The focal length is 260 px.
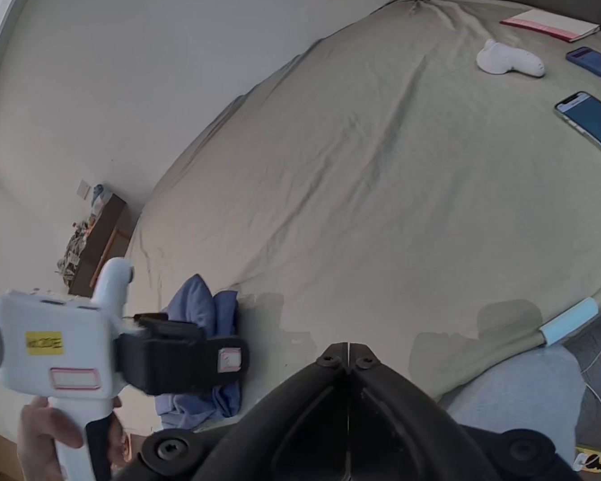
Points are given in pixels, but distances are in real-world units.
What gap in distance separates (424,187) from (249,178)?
0.42 m

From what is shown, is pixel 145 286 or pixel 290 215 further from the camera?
pixel 145 286

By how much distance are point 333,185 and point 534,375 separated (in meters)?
0.34

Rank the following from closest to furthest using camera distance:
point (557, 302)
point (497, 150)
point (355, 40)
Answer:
point (557, 302) < point (497, 150) < point (355, 40)

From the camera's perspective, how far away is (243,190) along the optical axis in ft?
1.85

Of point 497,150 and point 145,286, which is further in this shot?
point 145,286

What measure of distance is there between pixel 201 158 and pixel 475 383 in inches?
45.67

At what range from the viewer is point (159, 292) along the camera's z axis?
0.63m

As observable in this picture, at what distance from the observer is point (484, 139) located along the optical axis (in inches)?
9.28

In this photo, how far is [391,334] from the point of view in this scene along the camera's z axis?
21.0 centimetres

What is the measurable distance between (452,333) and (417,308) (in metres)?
0.04

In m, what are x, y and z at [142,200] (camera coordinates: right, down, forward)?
(-1.265, -0.306, 1.784)

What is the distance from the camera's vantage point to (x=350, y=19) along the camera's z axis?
1.02 meters

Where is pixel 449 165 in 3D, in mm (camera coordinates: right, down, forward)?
(171, -89, 253)

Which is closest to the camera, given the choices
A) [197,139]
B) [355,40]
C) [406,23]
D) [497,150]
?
[497,150]

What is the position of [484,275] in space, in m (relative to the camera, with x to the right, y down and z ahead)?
(0.155, 0.031, 0.177)

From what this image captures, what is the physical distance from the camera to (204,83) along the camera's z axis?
1.24 m

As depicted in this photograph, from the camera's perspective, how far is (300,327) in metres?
0.28

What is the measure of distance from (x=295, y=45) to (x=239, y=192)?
109.9 centimetres

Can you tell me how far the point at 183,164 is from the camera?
1.29 m

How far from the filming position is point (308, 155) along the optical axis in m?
0.46

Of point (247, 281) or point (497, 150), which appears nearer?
point (497, 150)

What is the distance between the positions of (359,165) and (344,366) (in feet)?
1.04
